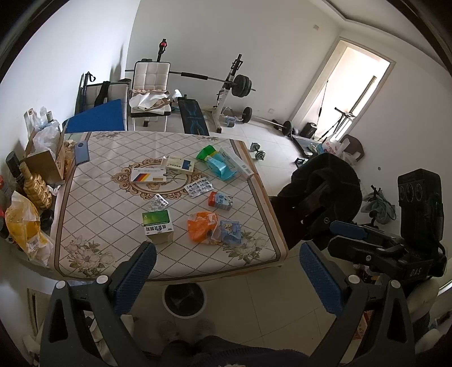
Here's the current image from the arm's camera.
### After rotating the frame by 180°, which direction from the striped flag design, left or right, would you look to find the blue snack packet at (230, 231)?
Left.

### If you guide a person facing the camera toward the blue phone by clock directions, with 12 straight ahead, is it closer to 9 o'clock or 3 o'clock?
3 o'clock.

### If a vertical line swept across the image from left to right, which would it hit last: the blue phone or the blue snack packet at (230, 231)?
The blue snack packet.

